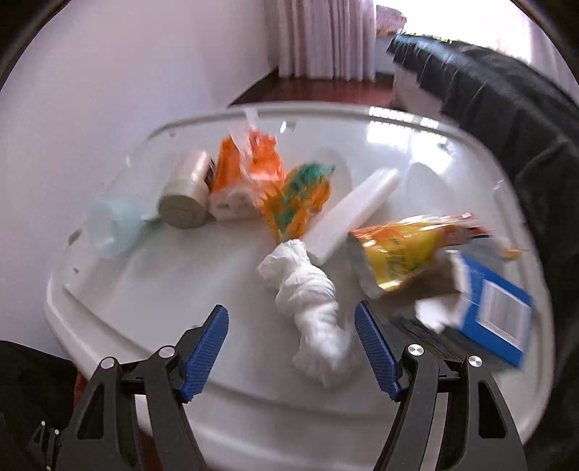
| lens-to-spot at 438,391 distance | 5.8 centimetres |
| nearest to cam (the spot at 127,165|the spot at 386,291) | The spot at 386,291 |
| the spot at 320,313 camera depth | 11.3 centimetres |
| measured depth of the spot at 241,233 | 18.3 centimetres |
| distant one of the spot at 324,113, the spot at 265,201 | The spot at 324,113 |
